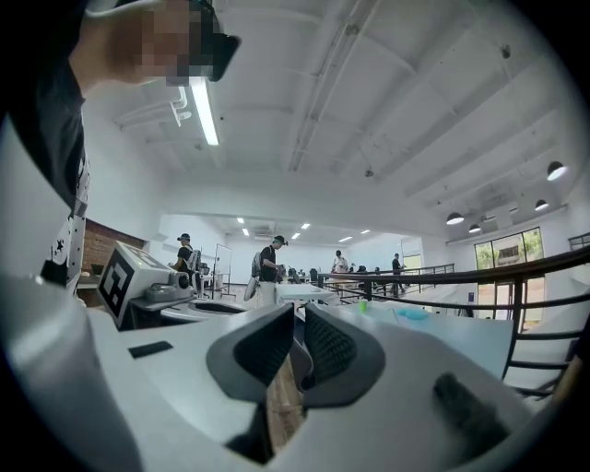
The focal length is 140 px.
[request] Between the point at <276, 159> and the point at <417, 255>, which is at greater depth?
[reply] Of the point at <276, 159> and the point at <417, 255>, the one farther from the camera is the point at <417, 255>.
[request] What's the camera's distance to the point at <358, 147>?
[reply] In camera coordinates, the point at <358, 147> has a depth of 8.6 feet.
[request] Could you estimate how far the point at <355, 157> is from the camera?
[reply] Measured from the camera, the point at <355, 157> is 9.3 feet away.
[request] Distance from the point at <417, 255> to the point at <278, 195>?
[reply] The actual distance between the point at <278, 195> and the point at <417, 255> is close to 19.0 feet.
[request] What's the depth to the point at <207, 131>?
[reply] From the viewpoint of this photo, the point at <207, 131> is 5.1 feet away.
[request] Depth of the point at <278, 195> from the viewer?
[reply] From the lens, the point at <278, 195> is about 10.5 feet away.
